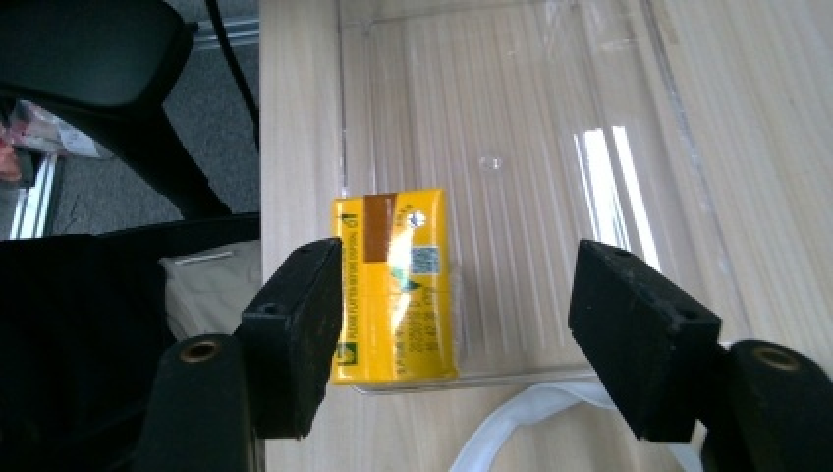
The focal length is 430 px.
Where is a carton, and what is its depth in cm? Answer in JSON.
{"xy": [393, 286], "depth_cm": 13.8}
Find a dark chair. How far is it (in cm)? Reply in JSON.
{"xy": [99, 59], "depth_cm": 26.6}
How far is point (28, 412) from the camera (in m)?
0.25
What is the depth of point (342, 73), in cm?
30.5
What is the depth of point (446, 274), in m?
0.14
